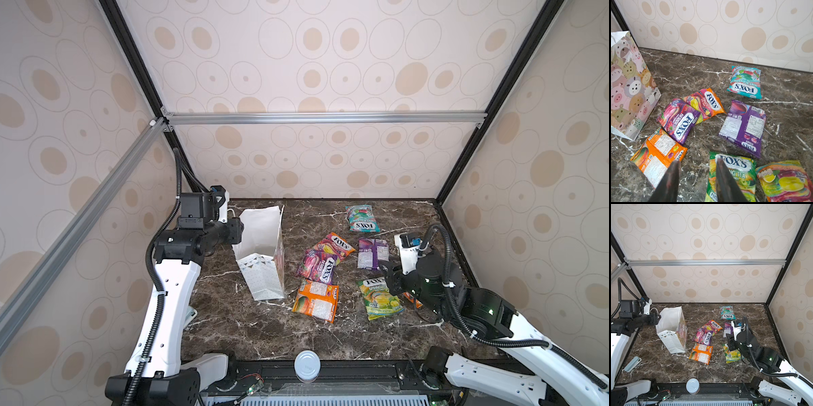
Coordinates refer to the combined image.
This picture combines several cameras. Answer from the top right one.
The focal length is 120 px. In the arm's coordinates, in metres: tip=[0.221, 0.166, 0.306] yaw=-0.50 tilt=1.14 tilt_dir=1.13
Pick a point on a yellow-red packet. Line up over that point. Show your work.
Yellow-red packet: pixel (787, 182)
Spot straight below the gripper: (710, 188)
Offset right in the image ≈ 0.189 m
Offset up in the image ≈ 0.008 m
Image right, in the arm's axes = (cos(yaw), sin(yaw)) = (cos(-0.50), sin(-0.50)) = (0.878, -0.479)
Image up, in the arm's axes = (-sin(yaw), cos(yaw)) = (0.479, 0.878)
Move = offset right × image right + offset up × image up = 0.189 × (0.878, -0.479) + 0.008 × (0.479, 0.878) = (0.170, -0.084) m
New position = tip + move = (0.221, 0.166) + (0.170, -0.084) = (0.391, 0.082) m
Distance to move = √(0.170² + (-0.084)²) = 0.190 m
Lined up before moving (within 0.02 m)? 0.190 ≥ 0.02, so no
